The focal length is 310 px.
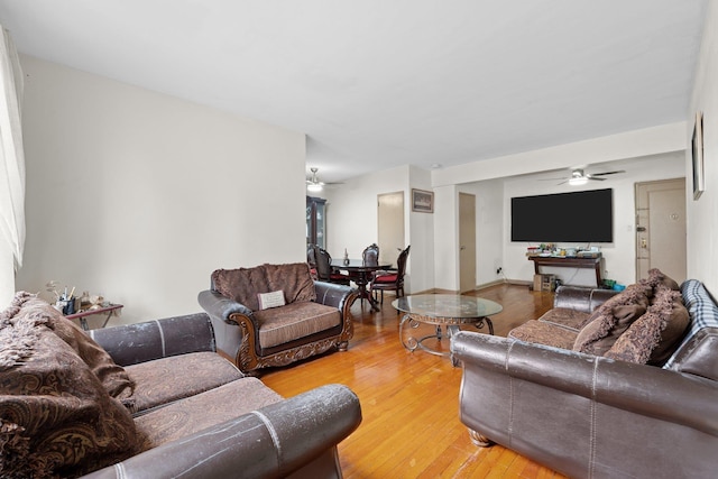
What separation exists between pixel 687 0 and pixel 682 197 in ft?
15.8

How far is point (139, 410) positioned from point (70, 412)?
705 millimetres

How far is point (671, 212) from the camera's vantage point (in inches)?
207

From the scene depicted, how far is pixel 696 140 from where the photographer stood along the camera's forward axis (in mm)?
2416

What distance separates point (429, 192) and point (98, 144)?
16.3ft

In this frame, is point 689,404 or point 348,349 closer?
point 689,404

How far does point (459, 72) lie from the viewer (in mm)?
2574

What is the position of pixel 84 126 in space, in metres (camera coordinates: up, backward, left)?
(0.94, -2.61, 2.28)

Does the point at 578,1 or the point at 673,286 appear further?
the point at 673,286

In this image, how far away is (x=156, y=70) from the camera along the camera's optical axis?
2564 millimetres

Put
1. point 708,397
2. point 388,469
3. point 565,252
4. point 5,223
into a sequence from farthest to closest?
point 565,252, point 5,223, point 388,469, point 708,397

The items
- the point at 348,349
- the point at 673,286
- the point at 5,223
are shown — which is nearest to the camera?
the point at 5,223

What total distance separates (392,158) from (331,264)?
2.06m

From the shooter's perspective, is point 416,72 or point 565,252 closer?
point 416,72

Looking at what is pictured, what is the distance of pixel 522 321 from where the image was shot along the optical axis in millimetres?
4113

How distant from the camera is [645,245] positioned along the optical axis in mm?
5492

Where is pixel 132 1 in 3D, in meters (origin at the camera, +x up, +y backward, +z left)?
(1.37, -1.81, 1.30)

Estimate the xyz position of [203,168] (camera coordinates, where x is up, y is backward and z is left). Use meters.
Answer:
(0.73, -3.25, 1.61)

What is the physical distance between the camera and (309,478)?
1.01 metres

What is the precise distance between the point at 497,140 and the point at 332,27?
3.12 meters

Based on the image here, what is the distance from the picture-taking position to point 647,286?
2049mm

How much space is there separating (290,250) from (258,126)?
60.1 inches

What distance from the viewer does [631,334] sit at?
4.46 ft
